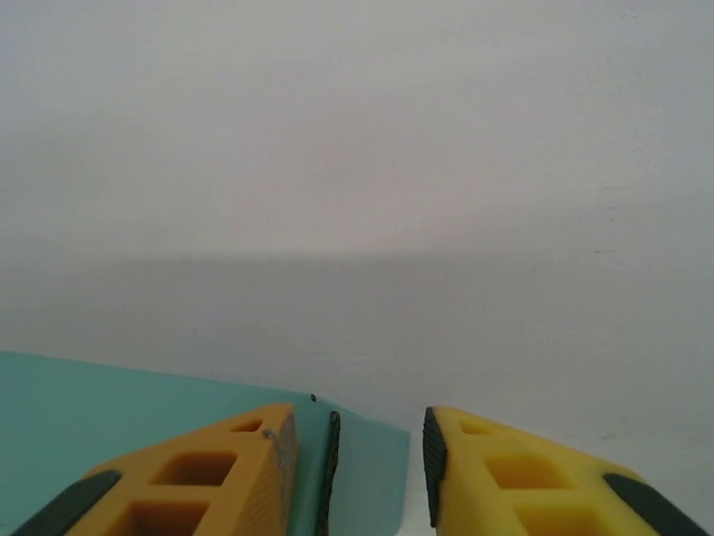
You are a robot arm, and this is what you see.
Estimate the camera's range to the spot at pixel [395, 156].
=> 245 millimeters
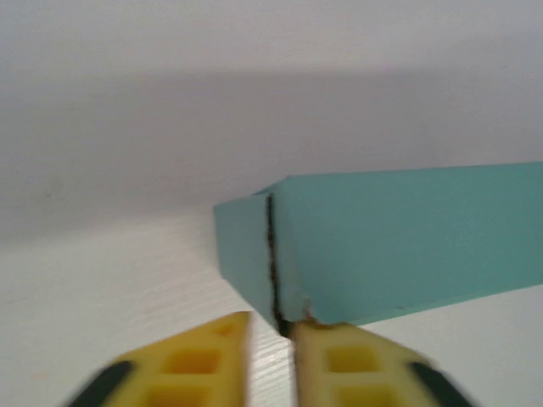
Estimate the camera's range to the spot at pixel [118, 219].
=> 170 millimeters
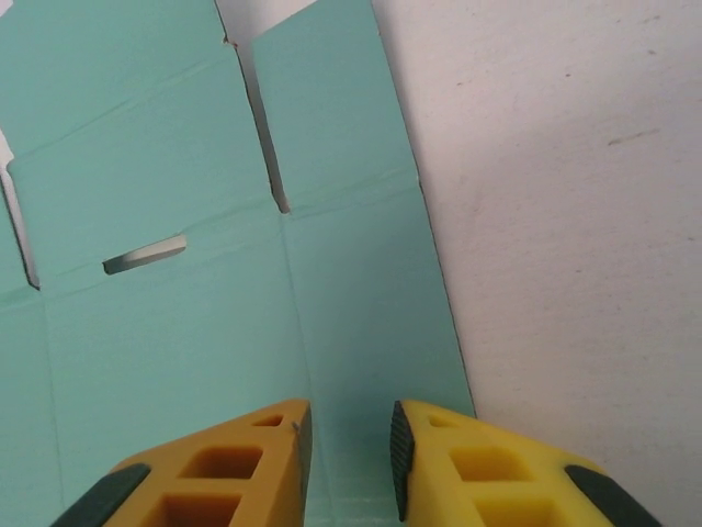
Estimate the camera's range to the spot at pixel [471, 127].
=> 94 millimeters
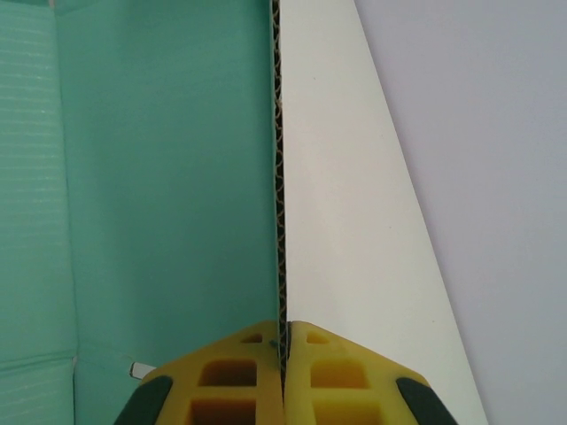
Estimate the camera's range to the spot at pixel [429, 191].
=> 491 millimeters
